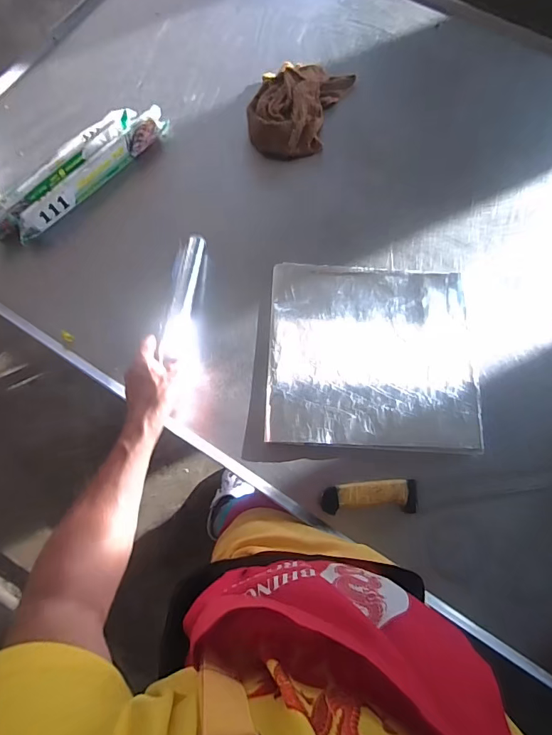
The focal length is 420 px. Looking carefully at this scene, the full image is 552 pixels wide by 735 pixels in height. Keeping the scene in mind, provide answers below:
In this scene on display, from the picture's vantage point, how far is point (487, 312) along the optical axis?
72.7cm

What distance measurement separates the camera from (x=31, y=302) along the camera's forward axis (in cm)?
79.8

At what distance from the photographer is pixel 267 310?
73.0 cm

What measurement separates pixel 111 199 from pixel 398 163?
545 millimetres

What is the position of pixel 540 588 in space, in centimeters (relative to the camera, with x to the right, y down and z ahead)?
(40.5, 33.8, 64.7)

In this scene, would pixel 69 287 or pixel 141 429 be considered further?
pixel 69 287

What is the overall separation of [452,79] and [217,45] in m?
0.49

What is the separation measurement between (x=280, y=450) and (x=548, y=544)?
454mm

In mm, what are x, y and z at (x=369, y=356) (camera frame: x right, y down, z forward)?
(155, -18, 700)

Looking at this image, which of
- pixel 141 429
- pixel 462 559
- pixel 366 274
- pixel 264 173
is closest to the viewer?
pixel 141 429

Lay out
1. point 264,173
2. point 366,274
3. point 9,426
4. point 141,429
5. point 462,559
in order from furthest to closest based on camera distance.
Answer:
point 9,426 > point 264,173 > point 366,274 > point 462,559 > point 141,429

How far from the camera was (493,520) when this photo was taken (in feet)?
2.18

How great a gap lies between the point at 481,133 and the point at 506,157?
0.213ft

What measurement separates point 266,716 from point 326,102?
0.95m

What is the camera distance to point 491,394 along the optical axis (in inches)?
26.41

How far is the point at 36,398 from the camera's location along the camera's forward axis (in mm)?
1519

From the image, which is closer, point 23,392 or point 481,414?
point 481,414

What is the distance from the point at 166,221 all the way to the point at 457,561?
0.76 metres

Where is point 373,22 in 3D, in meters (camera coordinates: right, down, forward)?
(0.211, -0.750, 0.918)

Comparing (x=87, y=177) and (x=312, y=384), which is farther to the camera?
(x=87, y=177)

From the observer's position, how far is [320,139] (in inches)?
32.85

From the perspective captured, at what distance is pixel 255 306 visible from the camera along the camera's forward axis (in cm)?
74.2

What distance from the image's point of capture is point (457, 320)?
2.356 feet
